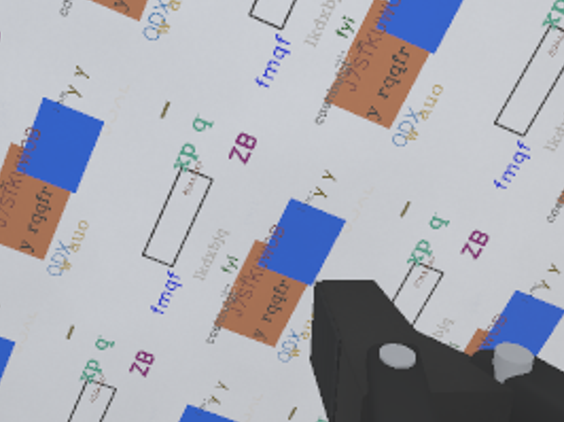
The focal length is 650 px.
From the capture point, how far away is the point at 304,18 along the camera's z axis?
12.9cm

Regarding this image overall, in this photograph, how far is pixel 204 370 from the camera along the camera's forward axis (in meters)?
0.15

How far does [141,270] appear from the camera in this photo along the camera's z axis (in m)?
0.14

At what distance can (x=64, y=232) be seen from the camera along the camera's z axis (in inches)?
5.42

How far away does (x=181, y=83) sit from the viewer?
130mm

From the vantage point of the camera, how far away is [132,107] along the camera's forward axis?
13.0 centimetres
